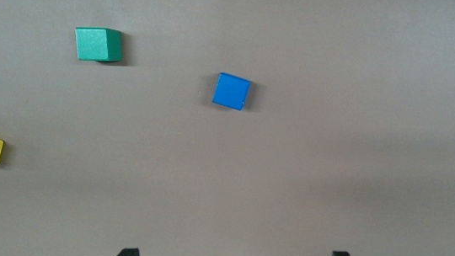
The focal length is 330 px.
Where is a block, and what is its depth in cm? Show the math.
Position in the image: (99, 45)
Edges: (77, 44), (120, 44)
Span in the image = 120 − 77 = 43 px
Real span ≈ 6.4 cm
Depth = focal length × real span ÷ span in the image = 330 × 6.4 ÷ 43 = 49.1 cm
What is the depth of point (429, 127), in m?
0.585
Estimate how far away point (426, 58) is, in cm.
55.8
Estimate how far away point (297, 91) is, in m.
0.569
